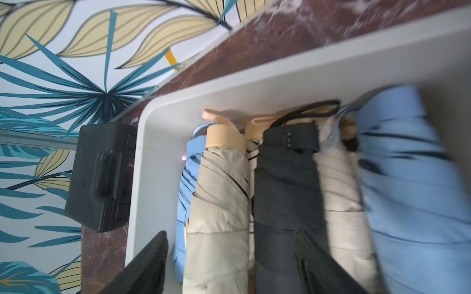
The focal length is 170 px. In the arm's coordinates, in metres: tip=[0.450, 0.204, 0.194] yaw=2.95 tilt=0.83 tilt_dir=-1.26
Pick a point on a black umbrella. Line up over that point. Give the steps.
Black umbrella: pixel (285, 191)
Where the gripper would land: (263, 221)
Gap right in the picture ≈ 0.021 m
Gap up in the picture ≈ 0.024 m
Picture right, in the arm's axes = (cos(yaw), sin(yaw)) = (cos(2.95), sin(2.95)) = (-0.982, 0.190)
Picture up, in the arm's axes = (-sin(yaw), cos(yaw)) = (-0.190, -0.982)
Move = gap right × picture right + gap up × picture up = 0.021 × (-0.982, 0.190) + 0.024 × (-0.190, -0.982) = (-0.025, -0.020) m
Target = tip + move = (0.450, 0.204) + (-0.025, -0.020) = (0.425, 0.184) m
Length of the move = √((-0.025)² + (-0.020)²) = 0.032 m
Lined up before moving (within 0.02 m)? 0.032 ≥ 0.02, so no
